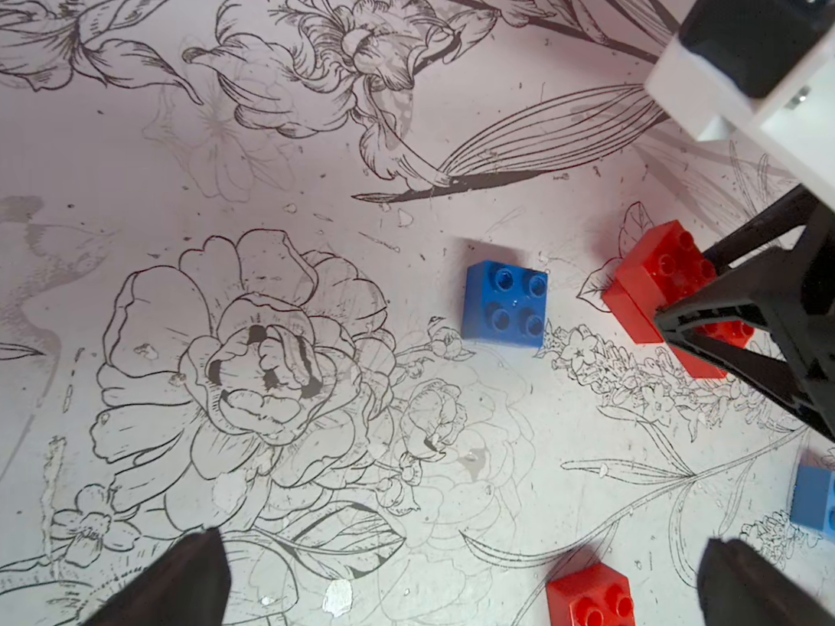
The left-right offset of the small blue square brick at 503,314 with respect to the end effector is 0.6 in to the right.
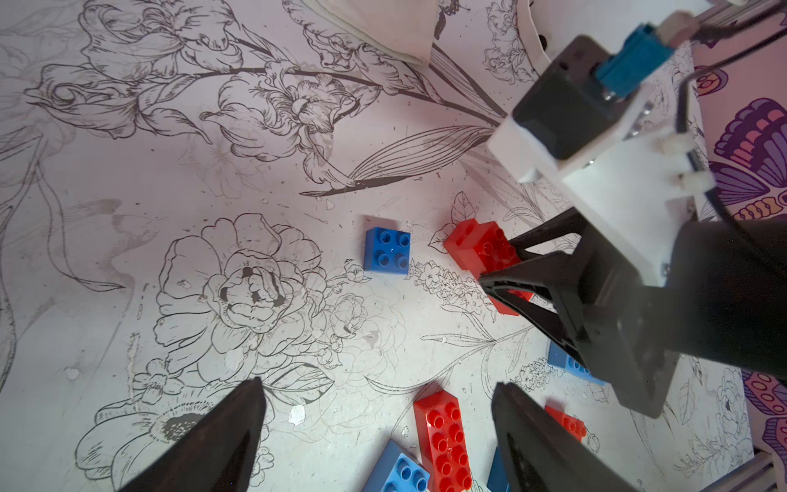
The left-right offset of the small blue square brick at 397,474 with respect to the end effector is 0.5 in to the right.
